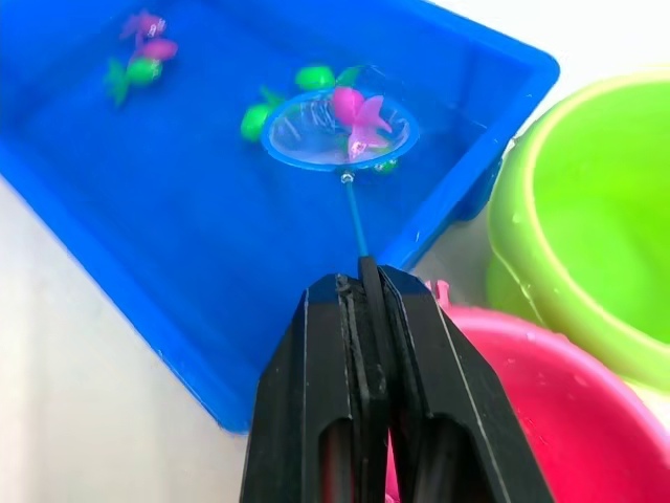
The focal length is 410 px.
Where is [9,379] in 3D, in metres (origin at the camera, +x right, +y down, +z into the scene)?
(-0.181, 0.073, 0.225)

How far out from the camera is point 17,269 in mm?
251

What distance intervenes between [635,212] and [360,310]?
19.8 cm

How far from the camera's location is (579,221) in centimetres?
21.1

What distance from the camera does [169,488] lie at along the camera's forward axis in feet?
0.64

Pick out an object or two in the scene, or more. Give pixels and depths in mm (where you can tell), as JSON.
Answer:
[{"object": "net", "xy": [340, 130]}, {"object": "pink fish", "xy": [357, 113], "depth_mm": 209}]

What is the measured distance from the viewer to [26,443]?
21.0 centimetres

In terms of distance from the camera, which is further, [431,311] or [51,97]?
[51,97]

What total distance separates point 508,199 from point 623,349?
0.06 metres

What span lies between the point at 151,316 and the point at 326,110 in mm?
133

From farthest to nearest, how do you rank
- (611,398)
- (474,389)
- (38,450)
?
(38,450)
(611,398)
(474,389)

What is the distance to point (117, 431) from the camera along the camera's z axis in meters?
0.21

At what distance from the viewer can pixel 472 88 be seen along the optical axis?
0.21 meters

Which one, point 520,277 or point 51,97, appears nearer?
point 520,277

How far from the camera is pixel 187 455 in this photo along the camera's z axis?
0.20 m

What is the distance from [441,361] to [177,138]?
0.806ft

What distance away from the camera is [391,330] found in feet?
0.23

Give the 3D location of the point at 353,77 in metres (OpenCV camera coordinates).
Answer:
(0.011, -0.102, 0.242)
